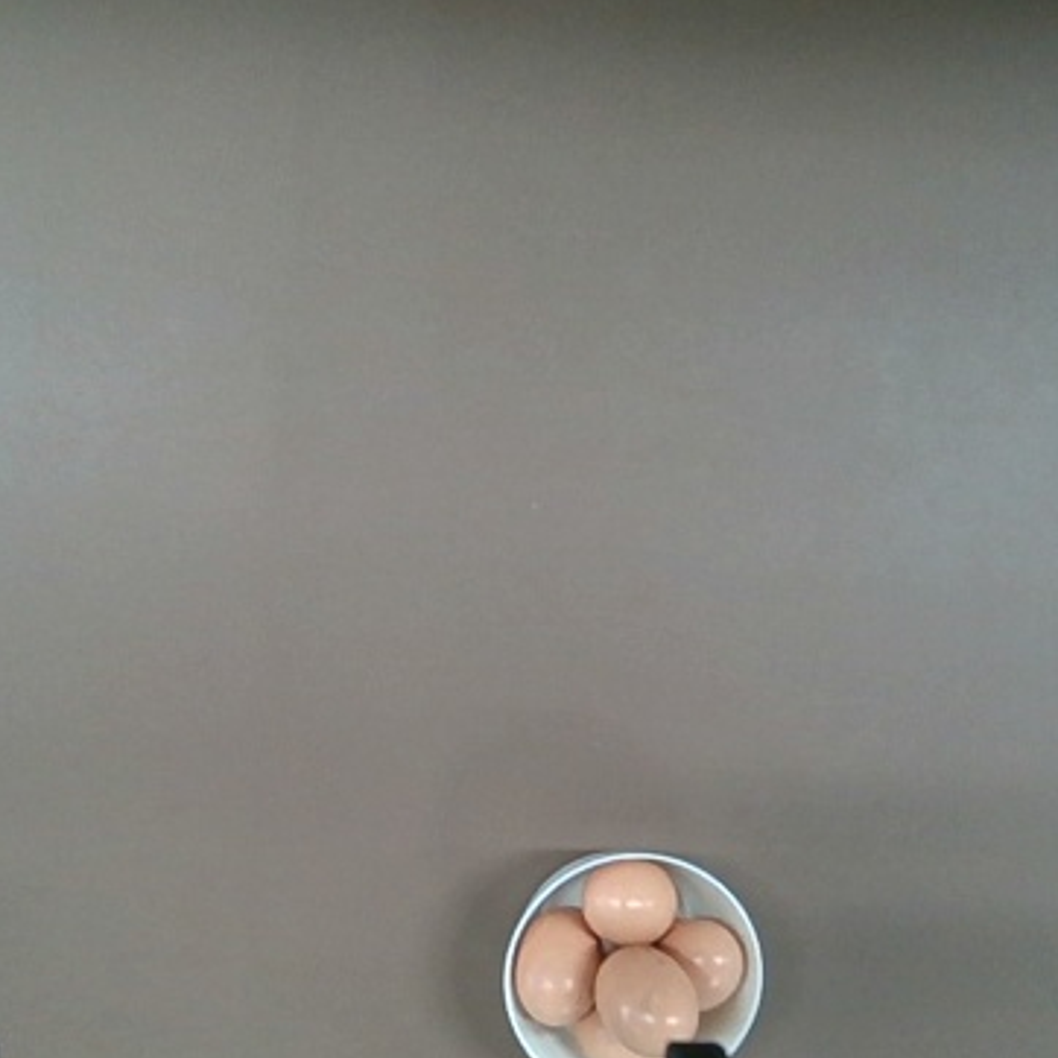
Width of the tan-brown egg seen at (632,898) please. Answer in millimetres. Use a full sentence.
A gripper closing on the tan-brown egg seen at (632,898) needs an opening of about 43 millimetres.
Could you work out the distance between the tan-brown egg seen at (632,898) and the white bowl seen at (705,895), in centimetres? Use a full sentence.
The tan-brown egg seen at (632,898) and the white bowl seen at (705,895) are 4.4 centimetres apart.
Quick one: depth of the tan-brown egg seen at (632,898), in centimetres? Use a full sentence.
The distance from the camera to the tan-brown egg seen at (632,898) is 50.8 centimetres.
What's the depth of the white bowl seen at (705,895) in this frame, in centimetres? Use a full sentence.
The distance from the camera to the white bowl seen at (705,895) is 53.0 centimetres.
